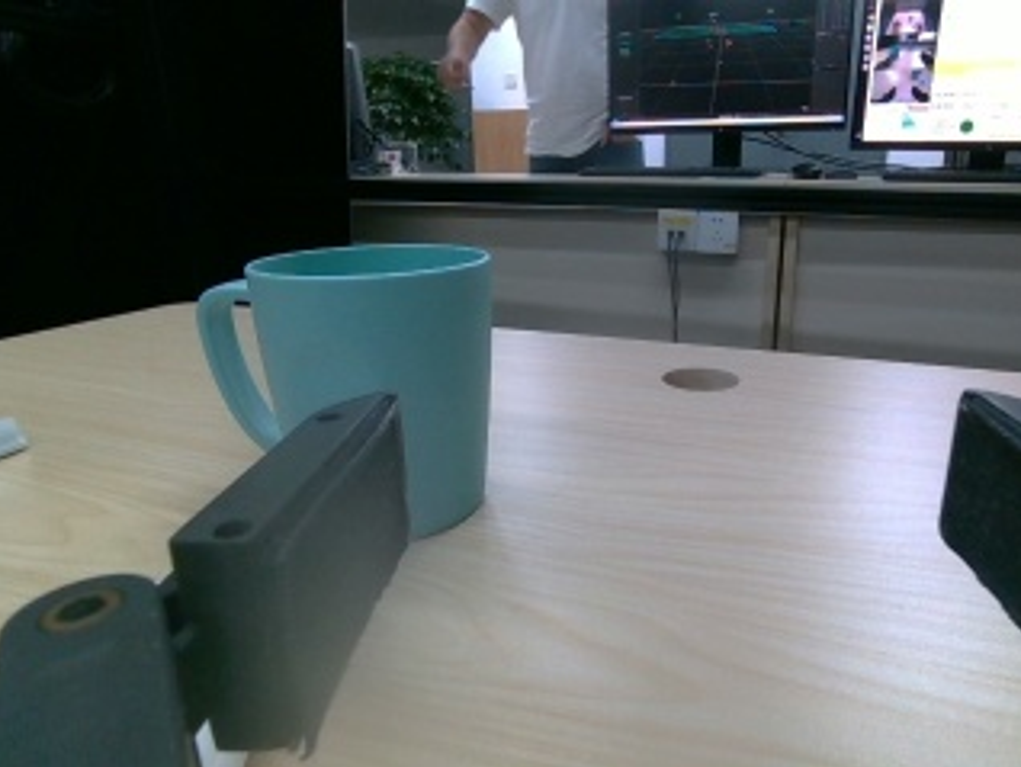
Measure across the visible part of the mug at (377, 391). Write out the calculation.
Real size ≈ 10.7 cm
Endpoints: (219, 391), (489, 391)
Apparent size = 489 − 219 = 270 px
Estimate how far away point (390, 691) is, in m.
0.187
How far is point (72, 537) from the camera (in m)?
0.262
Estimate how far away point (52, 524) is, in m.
0.272
